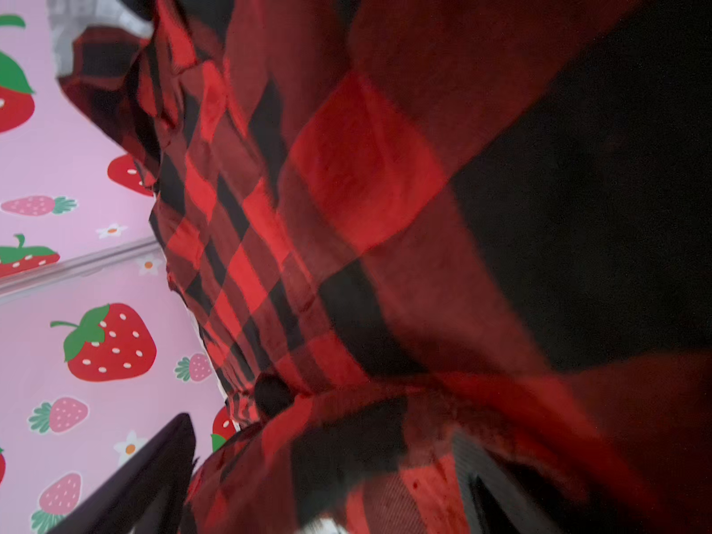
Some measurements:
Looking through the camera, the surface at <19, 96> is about 30 centimeters away.
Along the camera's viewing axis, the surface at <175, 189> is 26 centimeters out.
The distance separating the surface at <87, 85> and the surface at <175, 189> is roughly 9 centimeters.
